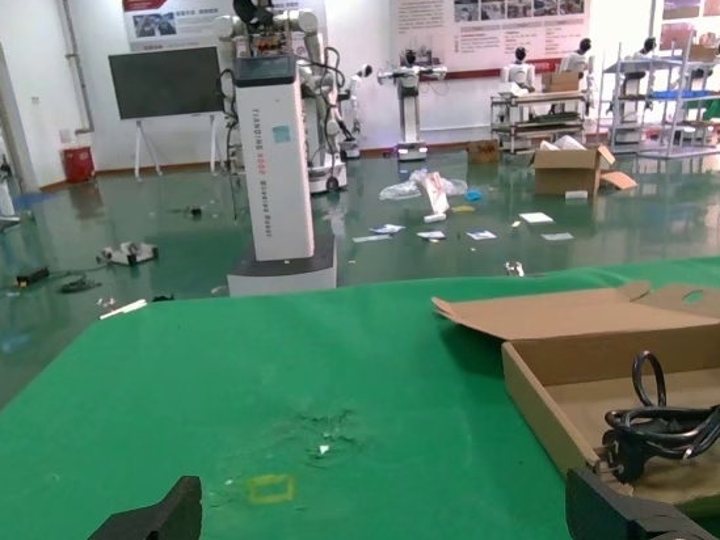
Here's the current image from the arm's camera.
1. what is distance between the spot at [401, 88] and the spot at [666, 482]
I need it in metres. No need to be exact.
Estimated: 6.24 m.
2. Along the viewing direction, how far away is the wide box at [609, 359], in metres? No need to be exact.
The camera is 0.53 m from the wide box at [609, 359].
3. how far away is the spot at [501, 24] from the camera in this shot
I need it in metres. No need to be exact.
The spot at [501, 24] sits about 6.24 m away.
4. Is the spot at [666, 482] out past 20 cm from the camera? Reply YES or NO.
YES
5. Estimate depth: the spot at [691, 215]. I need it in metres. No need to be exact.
About 3.67 m from the camera.
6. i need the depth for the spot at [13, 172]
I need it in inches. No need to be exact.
232 in or so.
